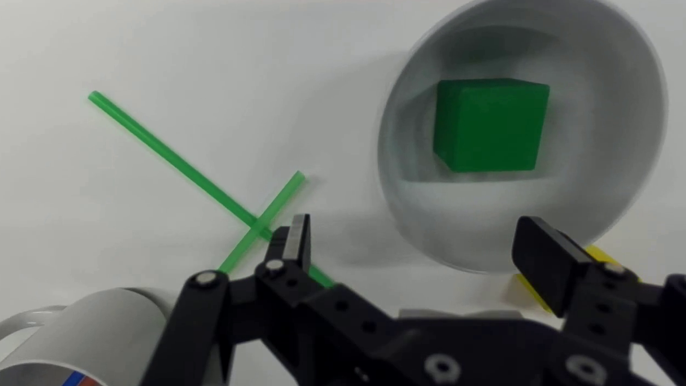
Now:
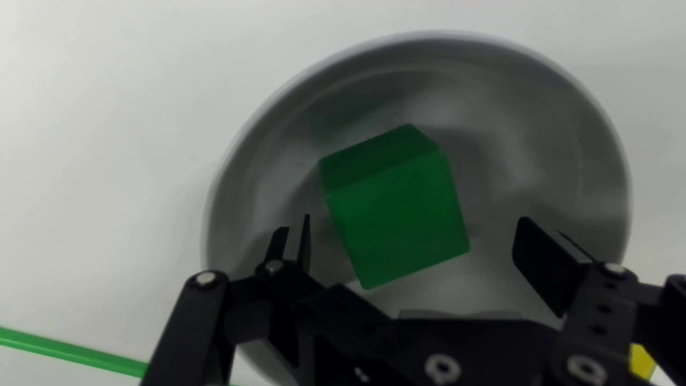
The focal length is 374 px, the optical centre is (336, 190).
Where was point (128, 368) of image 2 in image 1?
[220, 197]
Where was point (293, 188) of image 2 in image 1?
[412, 95]
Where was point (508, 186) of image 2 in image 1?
[564, 150]
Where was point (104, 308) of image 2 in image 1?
[225, 141]
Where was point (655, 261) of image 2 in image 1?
[636, 261]
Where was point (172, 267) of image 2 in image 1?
[291, 128]
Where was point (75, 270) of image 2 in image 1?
[219, 101]
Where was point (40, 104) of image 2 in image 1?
out of view
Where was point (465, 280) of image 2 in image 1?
[502, 216]
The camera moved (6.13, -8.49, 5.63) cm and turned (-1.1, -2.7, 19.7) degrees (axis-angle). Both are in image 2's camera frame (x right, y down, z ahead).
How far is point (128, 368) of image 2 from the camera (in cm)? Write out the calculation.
In image 1: (220, 197)
Lens distortion: small
With the camera's turn undone = (220, 197) rotated by (1.1, 2.7, -19.7) degrees = (247, 225)
Disparity in y = 225 − 368 = -143 px
Pixels from centre = 225 − 190 = 35 px
Depth = (focal length × move down − pixels from centre × move ahead) / disparity = (374 × (-8.49) − 35 × 5.63) / (-143) = (-3175.26 − 197.05) / (-143) = -3372.31 / (-143) = 23.6 cm
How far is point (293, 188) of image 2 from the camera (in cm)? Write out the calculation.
In image 1: (412, 95)
Lens distortion: small
With the camera's turn undone = (412, 95) rotated by (1.1, 2.7, -19.7) degrees = (392, 63)
Disparity in y = 63 − 188 = -125 px
Pixels from centre = 63 − 190 = -127 px
Depth = (focal length × move down − pixels from centre × move ahead) / disparity = (374 × (-8.49) − (-127) × 5.63) / (-125) = (-3175.26 − (-715.01)) / (-125) = -2460.25 / (-125) = 19.7 cm
